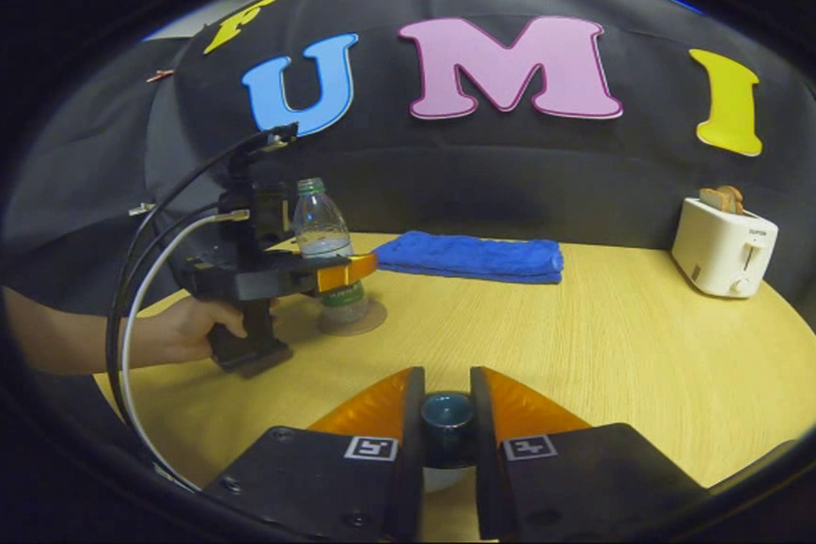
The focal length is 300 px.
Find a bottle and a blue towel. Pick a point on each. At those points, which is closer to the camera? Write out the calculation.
Bottle: at (320, 228), depth ≈ 30.2 cm
Blue towel: at (420, 254), depth ≈ 57.9 cm
Compare the depths: 30.2 < 57.9
Closer: bottle
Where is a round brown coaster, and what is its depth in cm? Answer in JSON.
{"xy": [357, 327], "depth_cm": 39.5}
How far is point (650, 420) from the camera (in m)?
0.203
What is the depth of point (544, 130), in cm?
48.6
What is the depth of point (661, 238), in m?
0.547
